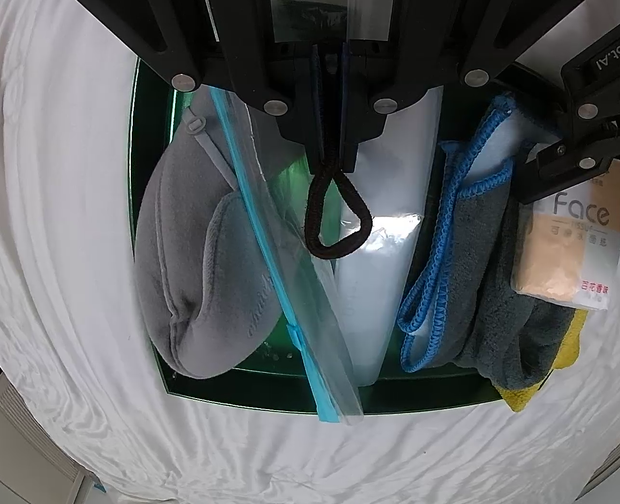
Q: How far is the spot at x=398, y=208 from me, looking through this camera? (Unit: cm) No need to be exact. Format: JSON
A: {"estimate_cm": 12}
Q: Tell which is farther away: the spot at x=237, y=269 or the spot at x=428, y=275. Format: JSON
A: {"estimate": "spot at x=428, y=275"}
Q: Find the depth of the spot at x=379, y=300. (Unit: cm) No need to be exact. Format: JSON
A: {"estimate_cm": 14}
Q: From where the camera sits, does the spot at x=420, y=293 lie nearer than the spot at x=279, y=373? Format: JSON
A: {"estimate": true}
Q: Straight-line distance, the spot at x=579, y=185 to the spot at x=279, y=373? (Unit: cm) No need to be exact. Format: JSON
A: {"estimate_cm": 20}
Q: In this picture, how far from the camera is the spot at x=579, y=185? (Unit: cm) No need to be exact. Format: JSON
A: {"estimate_cm": 8}
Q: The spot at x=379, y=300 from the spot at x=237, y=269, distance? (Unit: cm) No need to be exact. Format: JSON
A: {"estimate_cm": 7}
